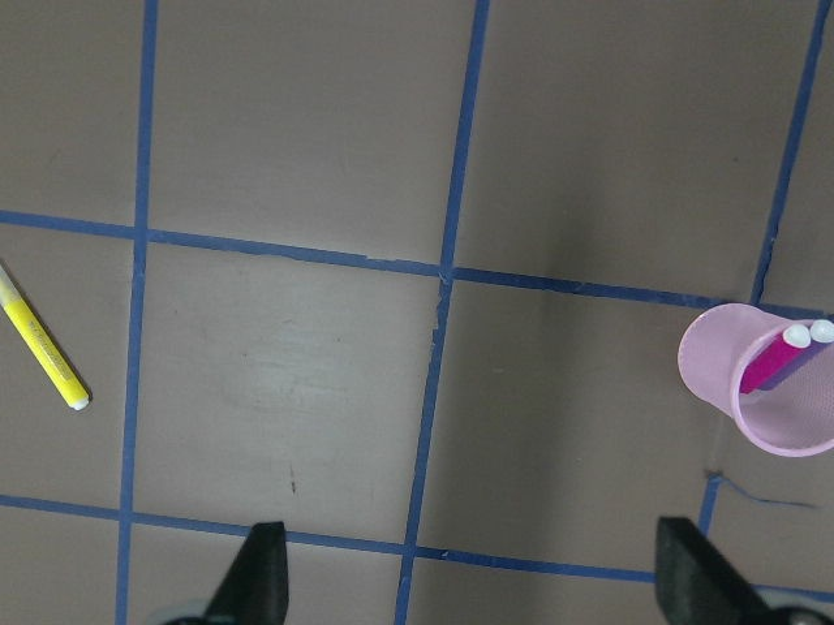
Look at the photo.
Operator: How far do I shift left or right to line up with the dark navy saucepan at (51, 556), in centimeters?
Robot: no dark navy saucepan in view
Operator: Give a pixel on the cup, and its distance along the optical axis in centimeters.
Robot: (727, 378), 38.7 centimeters
